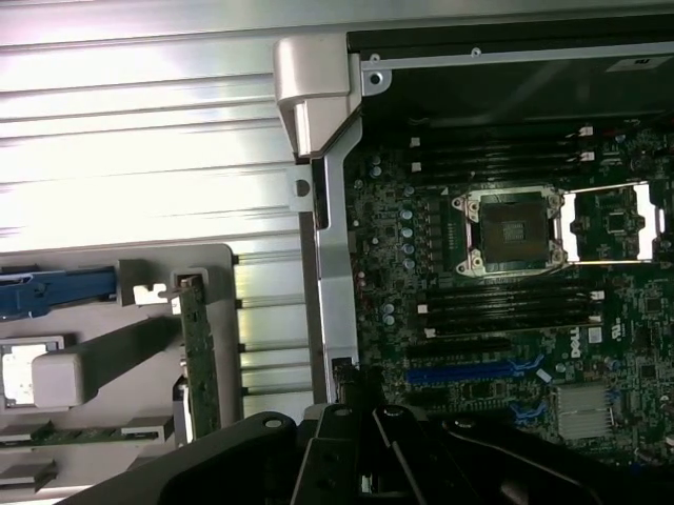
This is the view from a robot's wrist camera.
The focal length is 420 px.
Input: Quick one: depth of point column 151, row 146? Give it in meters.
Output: 0.365
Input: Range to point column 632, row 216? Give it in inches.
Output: 13.9
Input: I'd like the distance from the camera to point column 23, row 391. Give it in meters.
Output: 0.346
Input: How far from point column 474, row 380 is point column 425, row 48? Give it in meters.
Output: 0.270
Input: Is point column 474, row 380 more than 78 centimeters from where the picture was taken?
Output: No.
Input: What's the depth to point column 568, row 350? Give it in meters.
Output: 0.356
